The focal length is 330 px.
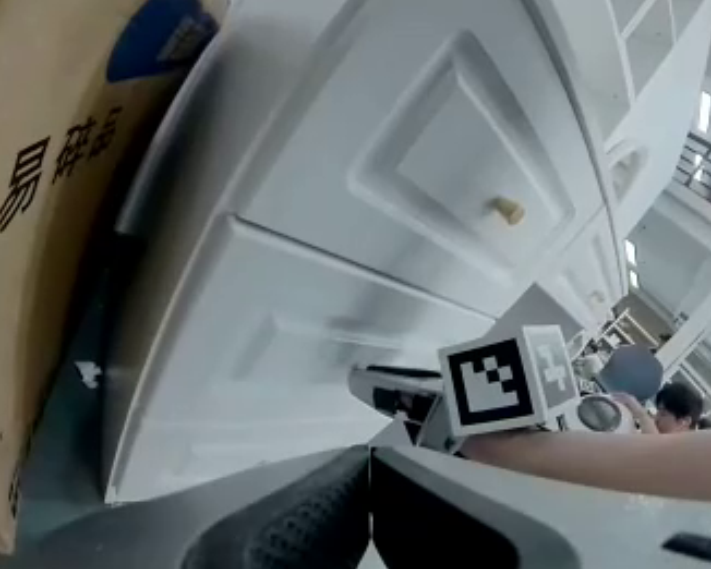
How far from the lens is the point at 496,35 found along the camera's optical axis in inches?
6.80

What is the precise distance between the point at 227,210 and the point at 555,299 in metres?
0.528

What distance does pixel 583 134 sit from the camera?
269 mm

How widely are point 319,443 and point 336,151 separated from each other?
422 mm

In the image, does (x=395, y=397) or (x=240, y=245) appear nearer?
(x=240, y=245)

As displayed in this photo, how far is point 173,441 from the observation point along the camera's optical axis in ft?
0.986

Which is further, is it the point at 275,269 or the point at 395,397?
the point at 395,397

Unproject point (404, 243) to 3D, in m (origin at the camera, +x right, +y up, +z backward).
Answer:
(0.039, 0.033, -0.259)

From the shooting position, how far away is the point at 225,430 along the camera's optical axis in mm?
325

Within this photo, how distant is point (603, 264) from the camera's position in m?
0.521

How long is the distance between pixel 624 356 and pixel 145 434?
9.086 ft

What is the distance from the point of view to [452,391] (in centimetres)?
23.4

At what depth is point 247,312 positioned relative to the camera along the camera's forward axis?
0.763 feet

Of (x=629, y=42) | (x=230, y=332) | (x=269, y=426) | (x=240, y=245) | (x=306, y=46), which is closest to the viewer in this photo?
(x=306, y=46)

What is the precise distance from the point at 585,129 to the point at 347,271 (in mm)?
269

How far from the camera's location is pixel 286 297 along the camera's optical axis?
0.240 m

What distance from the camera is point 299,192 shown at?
19.3 centimetres

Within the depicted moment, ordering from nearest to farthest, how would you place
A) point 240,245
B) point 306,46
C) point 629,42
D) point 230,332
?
point 306,46, point 240,245, point 230,332, point 629,42

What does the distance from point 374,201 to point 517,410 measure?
17.4 centimetres

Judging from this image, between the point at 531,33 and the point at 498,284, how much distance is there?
0.873ft

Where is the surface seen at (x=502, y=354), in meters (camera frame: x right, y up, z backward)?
(0.103, -0.049, -0.215)

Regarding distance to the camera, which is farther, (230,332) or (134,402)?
(134,402)

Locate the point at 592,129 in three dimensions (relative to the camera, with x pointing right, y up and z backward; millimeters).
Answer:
(230, 153, -262)
